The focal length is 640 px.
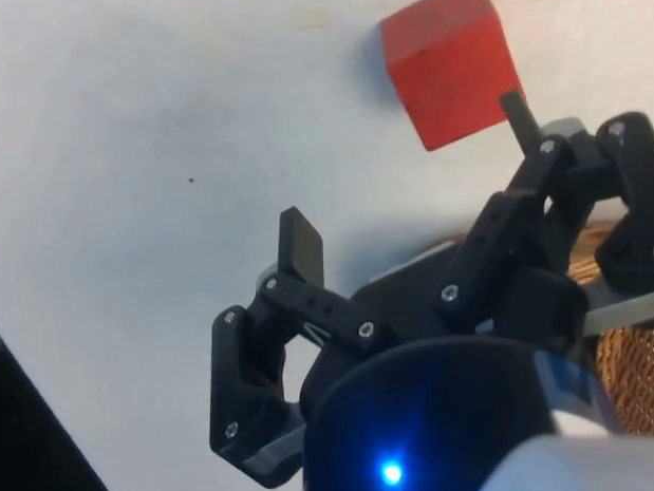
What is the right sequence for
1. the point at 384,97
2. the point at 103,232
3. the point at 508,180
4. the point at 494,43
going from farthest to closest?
the point at 103,232, the point at 508,180, the point at 384,97, the point at 494,43

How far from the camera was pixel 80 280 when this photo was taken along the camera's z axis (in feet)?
1.387

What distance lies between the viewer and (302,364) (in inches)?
18.72

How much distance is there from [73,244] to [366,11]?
229 mm

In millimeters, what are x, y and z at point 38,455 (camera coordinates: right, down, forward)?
(-250, 182, 559)

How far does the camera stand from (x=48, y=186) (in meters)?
0.376

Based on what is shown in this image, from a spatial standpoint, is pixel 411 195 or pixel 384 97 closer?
pixel 384 97

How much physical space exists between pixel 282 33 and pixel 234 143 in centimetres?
6.8

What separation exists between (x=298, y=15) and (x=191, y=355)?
0.263 metres

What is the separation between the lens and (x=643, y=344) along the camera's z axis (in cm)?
42.4

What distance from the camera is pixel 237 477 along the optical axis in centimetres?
57.6

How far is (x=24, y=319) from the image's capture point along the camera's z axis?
44.8cm

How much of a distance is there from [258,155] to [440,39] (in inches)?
5.18

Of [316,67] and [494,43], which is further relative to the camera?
[316,67]

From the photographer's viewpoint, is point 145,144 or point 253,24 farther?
point 145,144

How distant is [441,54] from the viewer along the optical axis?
0.882 feet

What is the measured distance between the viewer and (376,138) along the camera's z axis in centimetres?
35.4

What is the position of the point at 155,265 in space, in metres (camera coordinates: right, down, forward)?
(-0.110, 0.013, 0.414)

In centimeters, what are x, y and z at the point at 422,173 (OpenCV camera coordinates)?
(5.4, -4.1, 36.8)

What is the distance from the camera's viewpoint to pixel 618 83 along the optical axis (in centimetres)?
33.3

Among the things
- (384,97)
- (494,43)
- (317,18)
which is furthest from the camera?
(384,97)

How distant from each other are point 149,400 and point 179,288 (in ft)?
0.421

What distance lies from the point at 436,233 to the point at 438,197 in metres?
0.027
